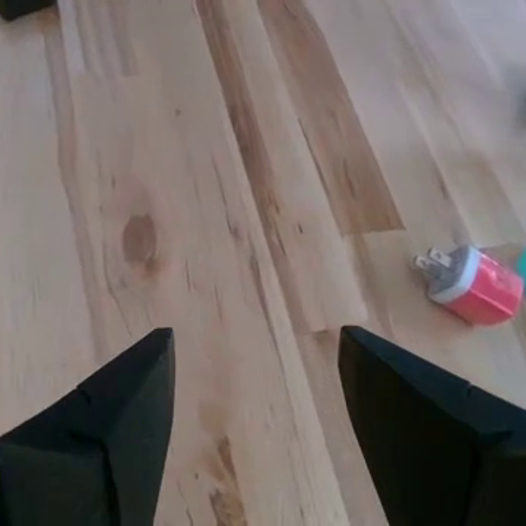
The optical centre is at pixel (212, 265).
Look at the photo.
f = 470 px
Can you work out the 3D position of the pink plug relative to the camera? Please use x right, y forward, z up and give the numbers in mm.
=> 128, 236, -12
